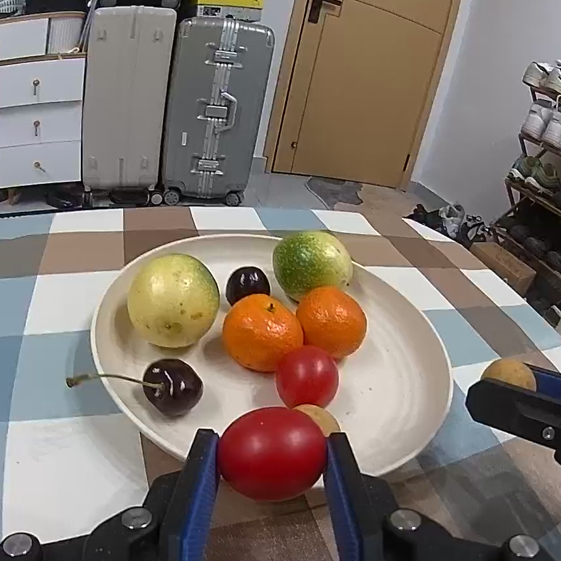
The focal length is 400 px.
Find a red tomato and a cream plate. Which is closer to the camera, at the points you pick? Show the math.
Red tomato: pixel (272, 449), depth ~ 11.8 cm
Cream plate: pixel (392, 402), depth ~ 24.9 cm
Depths: 11.8 < 24.9
Closer to the camera: red tomato
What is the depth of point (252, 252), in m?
0.331
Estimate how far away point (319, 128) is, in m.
2.101
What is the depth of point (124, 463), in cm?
18.7
